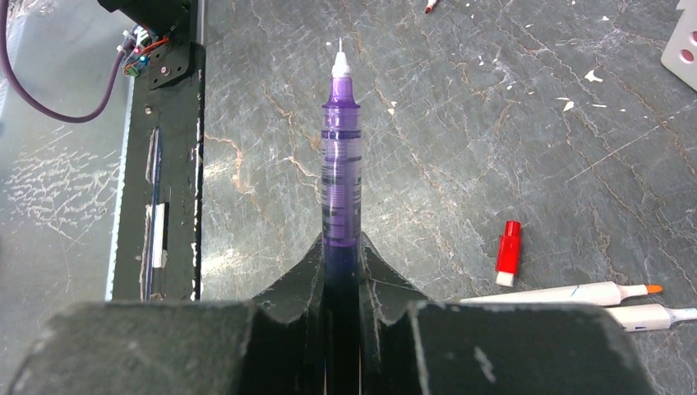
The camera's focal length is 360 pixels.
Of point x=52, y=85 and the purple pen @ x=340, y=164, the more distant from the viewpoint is point x=52, y=85.
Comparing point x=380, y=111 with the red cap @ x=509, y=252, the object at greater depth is point x=380, y=111.
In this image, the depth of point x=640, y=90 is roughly twenty-three centimetres.
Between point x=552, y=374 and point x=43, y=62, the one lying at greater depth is point x=43, y=62.
